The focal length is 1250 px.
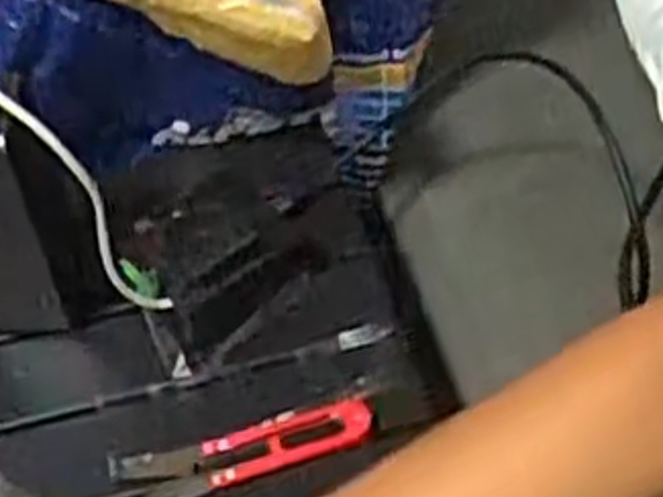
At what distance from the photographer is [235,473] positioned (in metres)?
0.57

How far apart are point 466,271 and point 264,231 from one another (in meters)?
0.17

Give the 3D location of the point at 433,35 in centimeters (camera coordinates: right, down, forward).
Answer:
(6.1, -12.6, 75.2)

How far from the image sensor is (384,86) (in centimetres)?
76.0

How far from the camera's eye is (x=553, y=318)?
75.1cm

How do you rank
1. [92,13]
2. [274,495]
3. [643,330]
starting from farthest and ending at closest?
[92,13] > [274,495] > [643,330]

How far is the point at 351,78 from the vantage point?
743 mm

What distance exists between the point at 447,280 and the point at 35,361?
0.25 m

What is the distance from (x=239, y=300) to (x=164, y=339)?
1.64 inches

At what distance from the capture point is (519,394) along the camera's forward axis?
0.46 m

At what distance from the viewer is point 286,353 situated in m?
0.63

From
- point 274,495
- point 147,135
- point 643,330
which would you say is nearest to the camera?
point 643,330

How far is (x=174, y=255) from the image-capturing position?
617 millimetres

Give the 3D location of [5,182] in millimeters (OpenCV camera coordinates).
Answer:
(-177, -36, 684)

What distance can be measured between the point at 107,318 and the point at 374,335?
0.452ft

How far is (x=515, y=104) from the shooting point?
784mm

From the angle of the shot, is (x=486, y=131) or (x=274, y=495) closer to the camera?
(x=274, y=495)

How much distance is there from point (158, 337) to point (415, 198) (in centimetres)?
22.1

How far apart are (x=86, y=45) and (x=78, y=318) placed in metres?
0.15

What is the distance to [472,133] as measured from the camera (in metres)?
0.78

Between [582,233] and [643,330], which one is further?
[582,233]

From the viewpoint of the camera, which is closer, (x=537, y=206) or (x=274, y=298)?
(x=274, y=298)

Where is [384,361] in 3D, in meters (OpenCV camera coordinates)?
(0.026, 0.056, 0.622)
